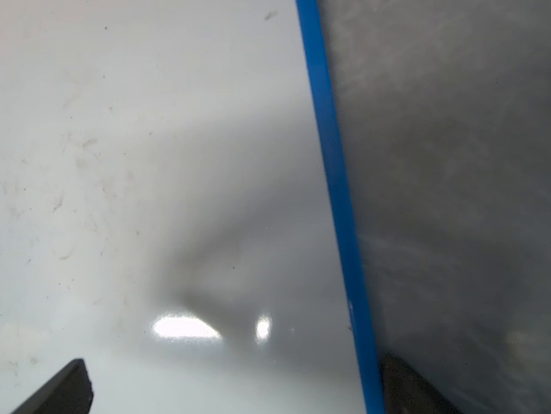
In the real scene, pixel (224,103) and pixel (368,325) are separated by 8.5 cm, point to point.
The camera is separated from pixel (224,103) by 10.7 cm.
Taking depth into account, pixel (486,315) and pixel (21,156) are 19.7 cm apart.
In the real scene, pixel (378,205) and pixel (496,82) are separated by 4.1 cm, point to point.
